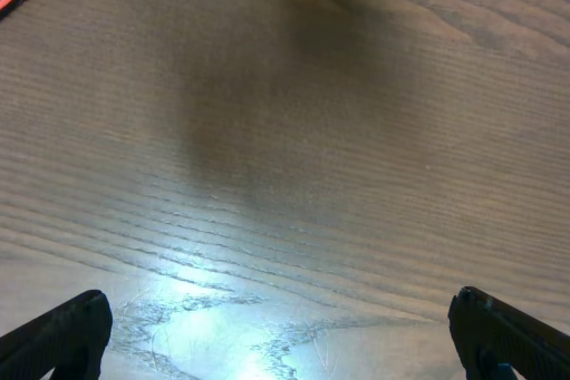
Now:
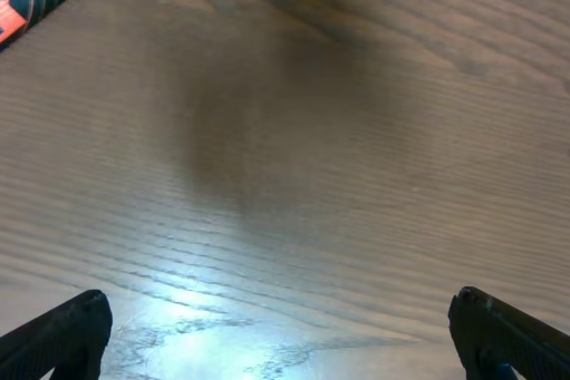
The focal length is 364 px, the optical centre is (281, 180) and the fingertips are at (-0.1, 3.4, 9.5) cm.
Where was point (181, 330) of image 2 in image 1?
[187, 307]
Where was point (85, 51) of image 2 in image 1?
[87, 20]
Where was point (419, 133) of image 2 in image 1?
[433, 109]
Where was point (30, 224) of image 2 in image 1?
[35, 199]
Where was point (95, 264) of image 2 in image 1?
[101, 241]
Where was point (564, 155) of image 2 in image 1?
out of view
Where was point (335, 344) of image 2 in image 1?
[342, 323]
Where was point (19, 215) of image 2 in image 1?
[24, 190]
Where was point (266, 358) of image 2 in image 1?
[272, 336]
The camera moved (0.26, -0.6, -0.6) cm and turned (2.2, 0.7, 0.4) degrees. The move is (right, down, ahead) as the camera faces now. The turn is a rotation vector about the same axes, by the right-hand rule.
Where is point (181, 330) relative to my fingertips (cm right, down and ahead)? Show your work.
Match in image 1: (187, 307)
Lens distortion: small
Corrected for the turn = (187, 307) rotated by (-2.2, -0.7, -0.4) degrees = (182, 324)
Disparity in y = 324 - 330 = -6 px, too small to triangulate
Depth ≈ 22.0 cm
Right of the camera = (x - centre x) * depth / focal length = (181 - 281) * 22.0 / 364 = -6.0 cm
Down from the camera = (y - centre y) * depth / focal length = (330 - 180) * 22.0 / 364 = 9.1 cm
Offset = (right, down, depth) - fingertips = (-6.0, 9.1, 22.0) - (-0.1, 3.4, 9.5) = (-5.9, 5.7, 12.5) cm
If I closed now, would that point be between the fingertips? no
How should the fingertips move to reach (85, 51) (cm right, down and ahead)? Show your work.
Match in image 1: (87, 20)
Lens distortion: small, but the point shifts too little to triangulate reliably
Depth ≈ 21.4 cm
Right of the camera ≈ -11.7 cm
Down from the camera ≈ -7.7 cm
Offset = (right, down, depth) - fingertips = (-11.7, -7.7, 21.4) - (-0.1, 3.4, 9.5) = (-11.6, -11.1, 11.9) cm
If I closed now, would that point be between the fingertips? no
